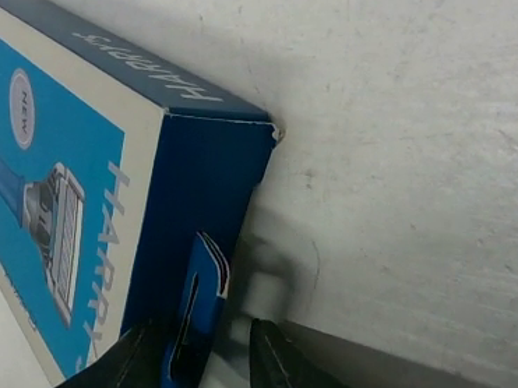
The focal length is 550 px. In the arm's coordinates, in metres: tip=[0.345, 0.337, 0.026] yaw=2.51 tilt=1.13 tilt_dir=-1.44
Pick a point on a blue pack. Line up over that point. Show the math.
Blue pack: pixel (112, 168)
Going straight down, the gripper lands at: (196, 322)
Error right in the picture ≈ -0.015 m
Error up in the picture ≈ 0.041 m
Picture right, in the arm's axes = (cos(yaw), sin(yaw)) = (cos(2.51), sin(2.51)) = (-0.807, 0.590)
Picture up, in the arm's axes = (-sin(yaw), cos(yaw)) = (-0.590, -0.807)
Move = error right × picture right + error up × picture up = -0.015 × (-0.807, 0.590) + 0.041 × (-0.590, -0.807) = (-0.012, -0.042) m
Target = tip + move = (0.345, 0.337) + (-0.012, -0.042) = (0.333, 0.295) m
Length of the move = √((-0.012)² + (-0.042)²) = 0.044 m
Lined up already (within 0.02 m)? 0.044 ≥ 0.02, so no
